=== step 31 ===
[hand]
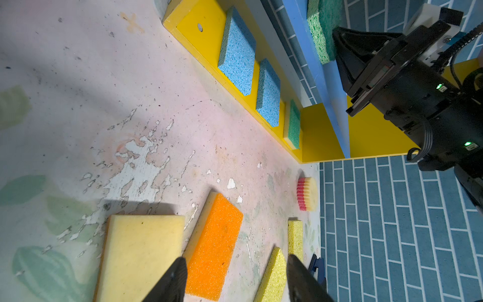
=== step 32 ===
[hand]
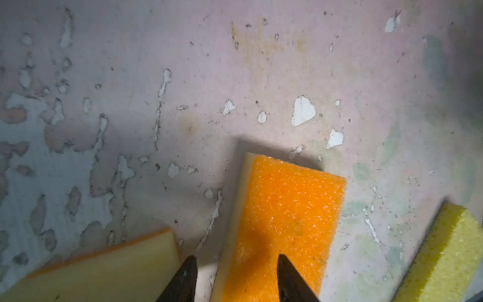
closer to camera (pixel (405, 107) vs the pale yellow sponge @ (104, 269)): pale yellow sponge @ (104, 269)
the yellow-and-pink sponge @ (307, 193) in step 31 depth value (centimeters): 52.3
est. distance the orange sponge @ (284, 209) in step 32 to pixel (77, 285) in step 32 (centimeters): 10.6
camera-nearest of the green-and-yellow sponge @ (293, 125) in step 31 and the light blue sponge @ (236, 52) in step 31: light blue sponge
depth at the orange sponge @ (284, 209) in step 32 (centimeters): 9.9
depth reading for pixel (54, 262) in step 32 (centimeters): 8.7
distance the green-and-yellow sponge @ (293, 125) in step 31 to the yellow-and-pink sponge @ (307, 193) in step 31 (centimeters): 20.2
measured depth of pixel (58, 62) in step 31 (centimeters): 13.8
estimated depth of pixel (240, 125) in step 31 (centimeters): 32.7
